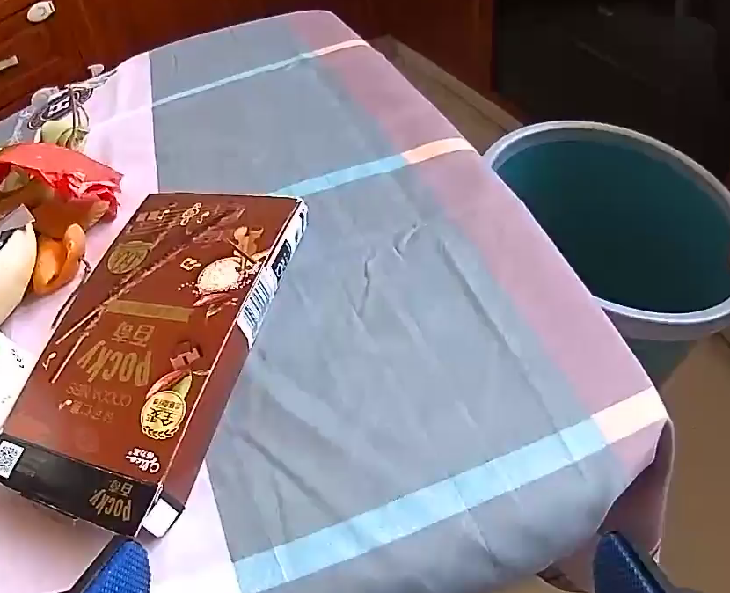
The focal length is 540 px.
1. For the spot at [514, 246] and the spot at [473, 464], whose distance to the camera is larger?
spot at [514, 246]
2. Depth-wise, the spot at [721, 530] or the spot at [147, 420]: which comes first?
spot at [147, 420]
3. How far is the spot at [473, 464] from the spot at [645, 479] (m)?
0.098
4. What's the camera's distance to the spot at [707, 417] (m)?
0.704
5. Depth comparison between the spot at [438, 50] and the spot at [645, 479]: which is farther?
spot at [438, 50]
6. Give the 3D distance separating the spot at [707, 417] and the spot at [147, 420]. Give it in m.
0.808
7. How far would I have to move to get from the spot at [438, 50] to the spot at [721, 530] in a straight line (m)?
1.231
